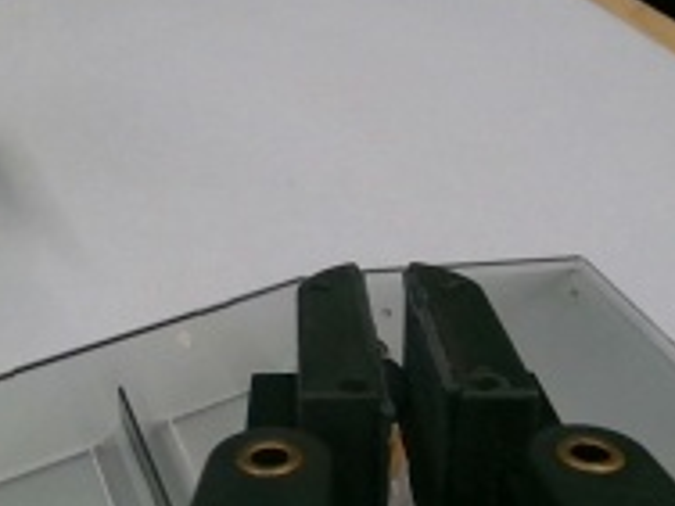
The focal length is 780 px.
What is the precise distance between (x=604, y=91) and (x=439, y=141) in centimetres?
10.5

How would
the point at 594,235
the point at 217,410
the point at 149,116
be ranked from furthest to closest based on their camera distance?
the point at 149,116 → the point at 594,235 → the point at 217,410

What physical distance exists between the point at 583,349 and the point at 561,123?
0.482 feet

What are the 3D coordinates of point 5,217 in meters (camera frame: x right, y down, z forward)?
(-0.133, -0.014, 0.309)

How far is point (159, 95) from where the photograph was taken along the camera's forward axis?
1.248 ft

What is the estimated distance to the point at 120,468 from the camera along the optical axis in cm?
23.0

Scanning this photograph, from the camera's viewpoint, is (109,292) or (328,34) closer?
(109,292)

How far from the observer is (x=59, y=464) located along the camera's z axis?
229mm

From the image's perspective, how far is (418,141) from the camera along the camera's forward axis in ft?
1.212

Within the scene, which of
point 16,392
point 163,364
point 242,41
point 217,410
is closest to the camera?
point 16,392

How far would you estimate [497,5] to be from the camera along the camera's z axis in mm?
476

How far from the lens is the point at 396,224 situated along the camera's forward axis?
0.324 metres

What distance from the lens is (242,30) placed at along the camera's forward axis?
1.412ft

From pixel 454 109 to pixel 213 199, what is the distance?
13.5 cm

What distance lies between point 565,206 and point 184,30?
225 mm

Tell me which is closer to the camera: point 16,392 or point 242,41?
point 16,392

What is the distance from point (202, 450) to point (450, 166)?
180mm

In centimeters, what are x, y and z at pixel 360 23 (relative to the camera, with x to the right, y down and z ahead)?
(1.3, -13.0, 44.7)

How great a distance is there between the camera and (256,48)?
1.375ft

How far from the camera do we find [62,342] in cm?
26.6

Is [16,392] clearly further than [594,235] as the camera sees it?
No

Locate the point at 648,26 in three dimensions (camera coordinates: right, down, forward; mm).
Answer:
(197, -144, 504)

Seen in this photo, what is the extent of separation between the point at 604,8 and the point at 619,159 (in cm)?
19.2
